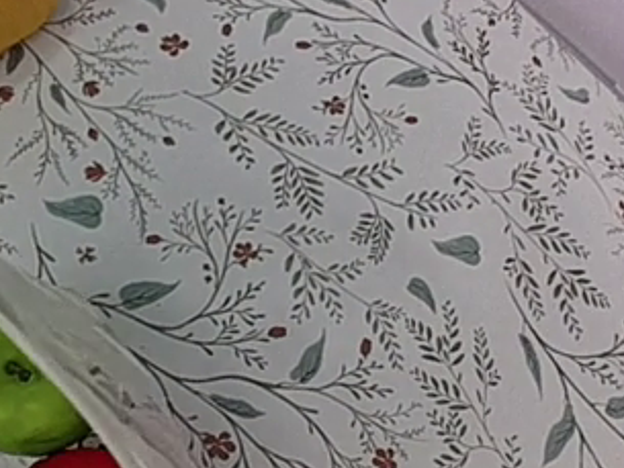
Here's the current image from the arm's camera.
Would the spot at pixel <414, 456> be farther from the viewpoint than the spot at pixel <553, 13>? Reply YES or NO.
NO
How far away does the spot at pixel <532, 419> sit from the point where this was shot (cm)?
39.4 centimetres
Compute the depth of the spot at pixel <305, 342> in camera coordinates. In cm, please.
37.7 centimetres
